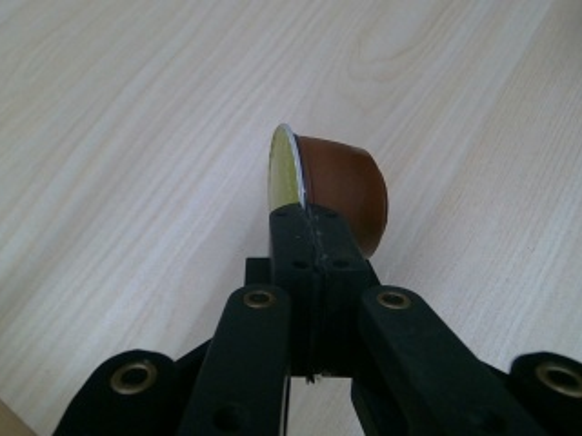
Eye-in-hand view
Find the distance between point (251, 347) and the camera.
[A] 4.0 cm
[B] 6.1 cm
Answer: [B] 6.1 cm
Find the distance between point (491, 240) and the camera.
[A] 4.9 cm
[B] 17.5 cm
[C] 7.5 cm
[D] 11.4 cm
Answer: [B] 17.5 cm
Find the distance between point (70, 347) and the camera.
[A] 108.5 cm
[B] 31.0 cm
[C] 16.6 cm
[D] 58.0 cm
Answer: [C] 16.6 cm
